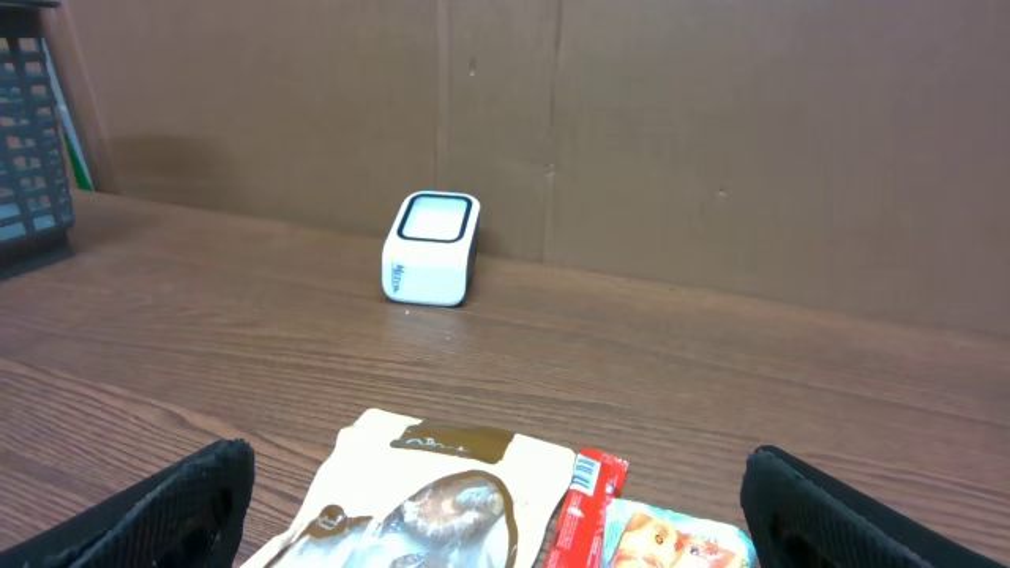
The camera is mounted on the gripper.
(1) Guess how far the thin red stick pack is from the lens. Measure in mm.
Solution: Close to 299 mm.
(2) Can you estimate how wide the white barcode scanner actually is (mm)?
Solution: I'd say 93 mm.
